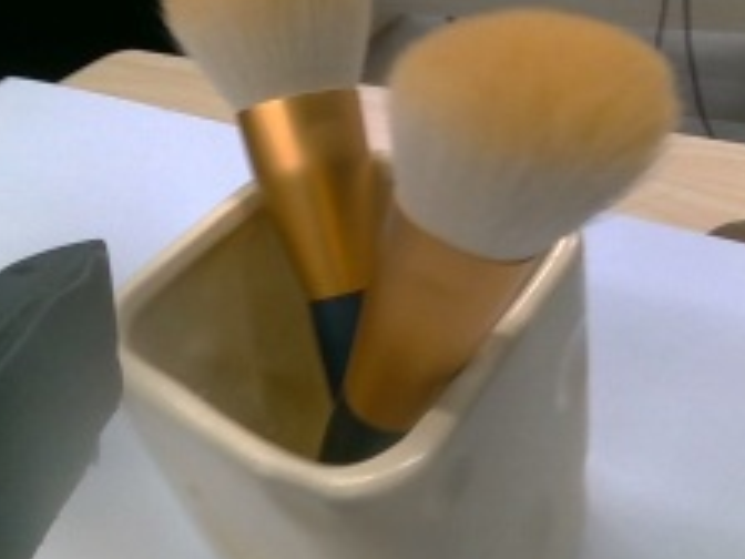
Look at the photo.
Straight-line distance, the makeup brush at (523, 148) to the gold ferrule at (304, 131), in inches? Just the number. 2.7
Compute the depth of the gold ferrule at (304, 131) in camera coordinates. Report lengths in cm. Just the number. 15.8
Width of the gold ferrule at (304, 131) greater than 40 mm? nope
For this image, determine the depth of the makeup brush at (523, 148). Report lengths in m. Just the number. 0.101
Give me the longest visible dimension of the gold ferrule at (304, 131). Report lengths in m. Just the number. 0.044
